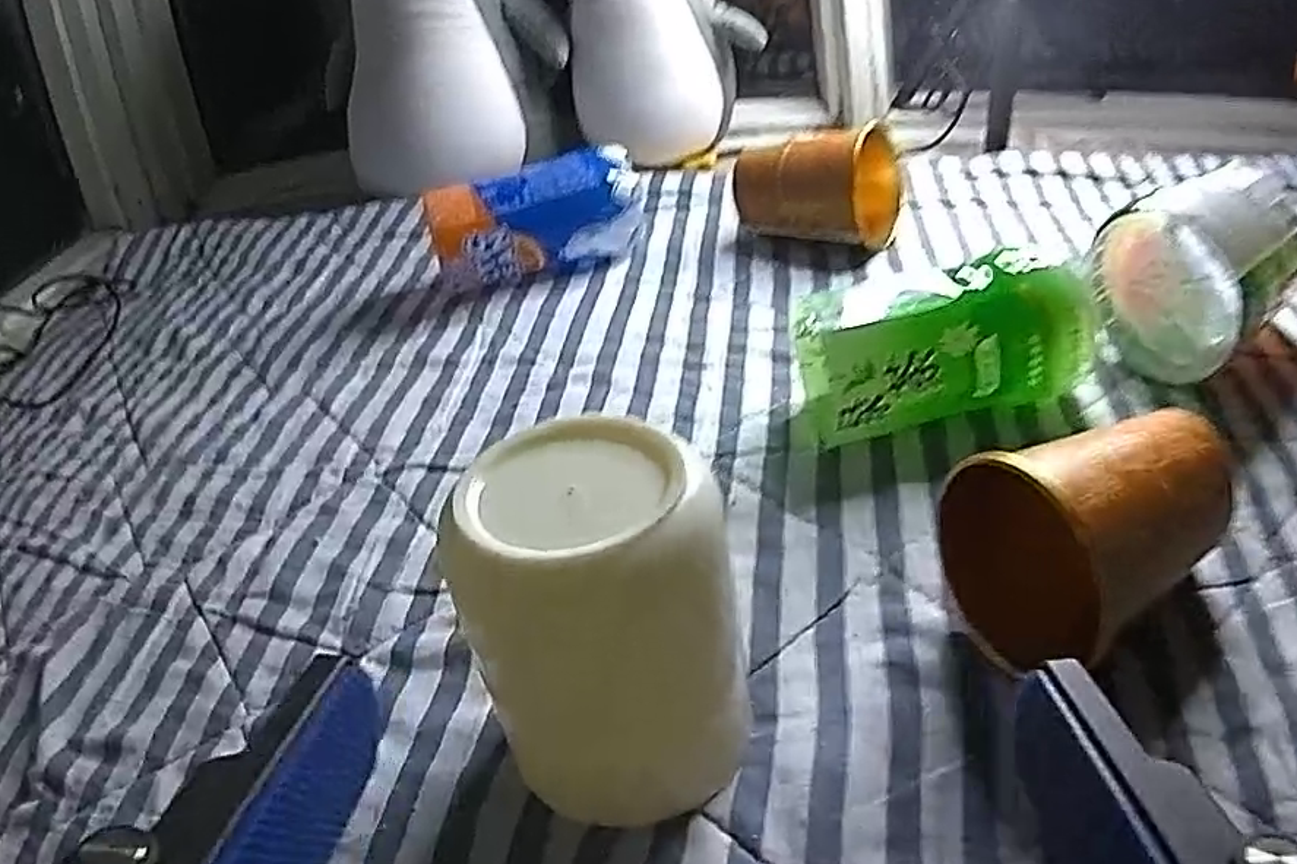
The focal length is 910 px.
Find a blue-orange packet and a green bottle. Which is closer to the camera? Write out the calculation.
Blue-orange packet: at (560, 214), depth ≈ 51.7 cm
Green bottle: at (992, 334), depth ≈ 34.7 cm
Depths: 34.7 < 51.7
Answer: green bottle
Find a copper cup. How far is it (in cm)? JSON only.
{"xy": [1090, 531], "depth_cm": 22.6}
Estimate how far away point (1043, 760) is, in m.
0.101
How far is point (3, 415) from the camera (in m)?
0.516
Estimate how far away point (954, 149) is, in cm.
66.2
